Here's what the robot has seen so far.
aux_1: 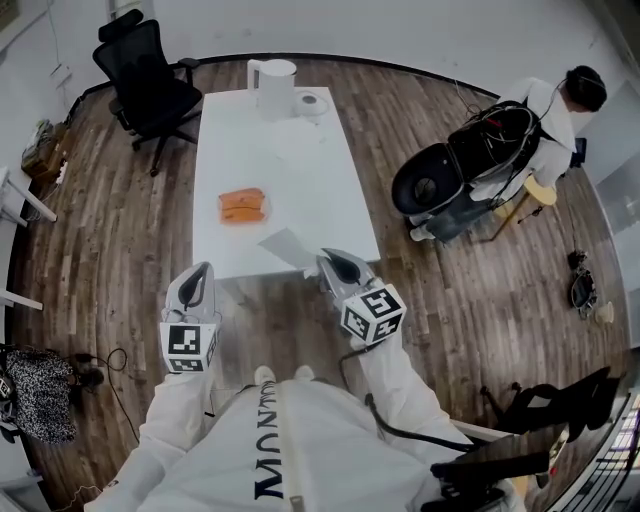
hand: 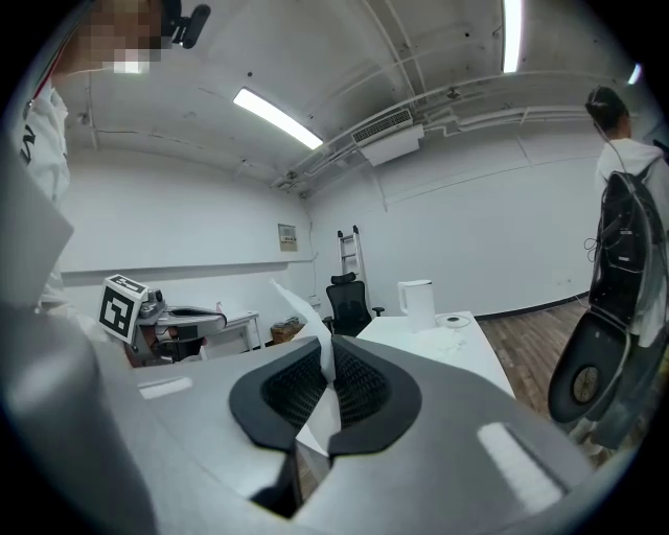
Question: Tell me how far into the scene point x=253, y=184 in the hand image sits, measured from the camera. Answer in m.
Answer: 2.42m

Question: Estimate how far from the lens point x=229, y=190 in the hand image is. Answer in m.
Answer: 2.06m

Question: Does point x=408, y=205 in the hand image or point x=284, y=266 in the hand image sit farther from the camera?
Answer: Point x=284, y=266 in the hand image

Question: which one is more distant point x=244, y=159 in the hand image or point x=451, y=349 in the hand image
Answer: Point x=244, y=159 in the hand image

